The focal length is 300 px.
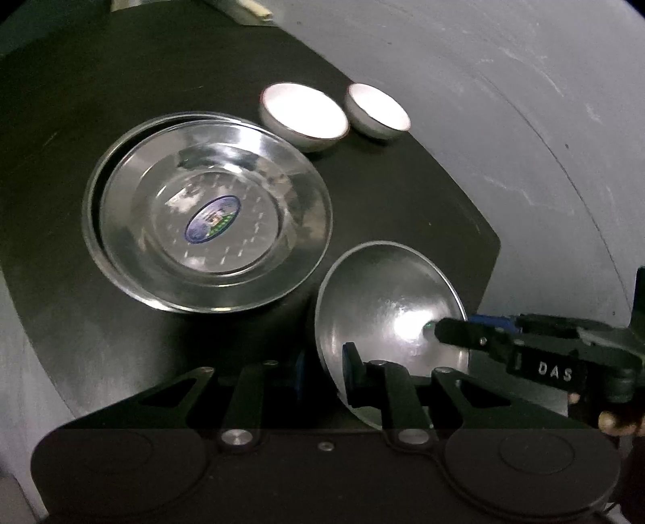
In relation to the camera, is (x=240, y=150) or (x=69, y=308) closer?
(x=69, y=308)

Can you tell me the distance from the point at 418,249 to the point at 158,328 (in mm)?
249

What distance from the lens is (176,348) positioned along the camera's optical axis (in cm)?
17.3

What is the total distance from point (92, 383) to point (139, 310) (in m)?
0.061

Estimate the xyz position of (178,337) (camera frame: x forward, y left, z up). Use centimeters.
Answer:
(17.6, 9.6, -3.7)

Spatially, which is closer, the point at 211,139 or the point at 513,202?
the point at 211,139

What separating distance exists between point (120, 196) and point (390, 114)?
33.0 centimetres

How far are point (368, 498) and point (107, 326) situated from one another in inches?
7.41

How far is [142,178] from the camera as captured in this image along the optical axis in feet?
0.601

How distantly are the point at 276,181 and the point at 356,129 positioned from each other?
0.548ft

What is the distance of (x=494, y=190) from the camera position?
1.229 ft

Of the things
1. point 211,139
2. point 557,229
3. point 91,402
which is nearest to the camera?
point 91,402

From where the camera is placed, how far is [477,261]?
34.4 cm

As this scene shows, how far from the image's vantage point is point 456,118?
1.137 feet

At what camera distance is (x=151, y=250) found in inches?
6.97

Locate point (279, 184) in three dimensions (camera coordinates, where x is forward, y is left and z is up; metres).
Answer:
(0.233, 0.038, 0.077)

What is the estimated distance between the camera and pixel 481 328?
183 millimetres

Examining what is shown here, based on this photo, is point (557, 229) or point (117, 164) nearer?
point (117, 164)

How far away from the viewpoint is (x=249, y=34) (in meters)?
0.342

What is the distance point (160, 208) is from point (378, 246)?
0.160m

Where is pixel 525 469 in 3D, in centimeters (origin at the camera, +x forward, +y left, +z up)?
(4.1, -3.9, -3.7)

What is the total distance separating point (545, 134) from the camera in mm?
278

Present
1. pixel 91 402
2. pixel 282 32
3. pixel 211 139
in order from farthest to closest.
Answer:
pixel 282 32
pixel 211 139
pixel 91 402
